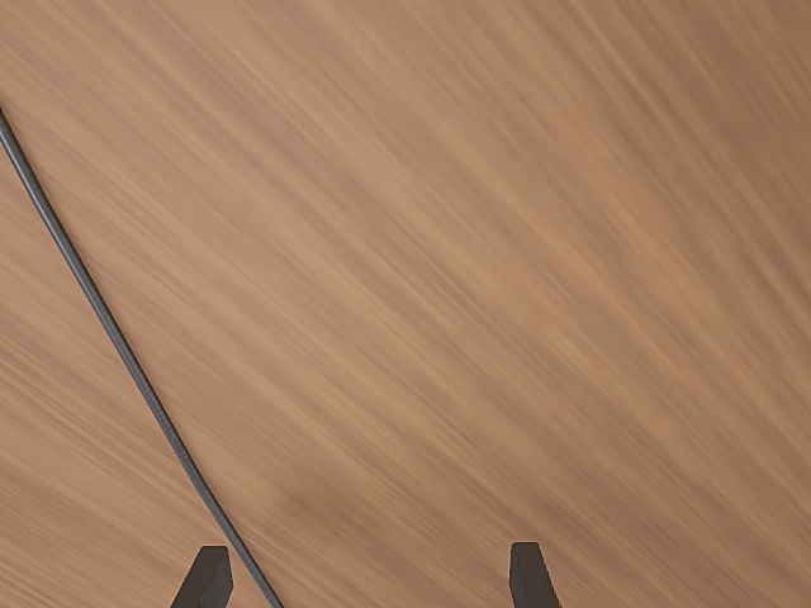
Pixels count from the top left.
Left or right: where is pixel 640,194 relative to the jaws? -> right
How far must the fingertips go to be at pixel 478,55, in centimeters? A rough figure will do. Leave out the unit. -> 12
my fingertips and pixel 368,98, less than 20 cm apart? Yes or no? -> Yes.
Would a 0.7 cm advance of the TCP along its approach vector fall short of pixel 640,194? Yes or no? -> Yes.
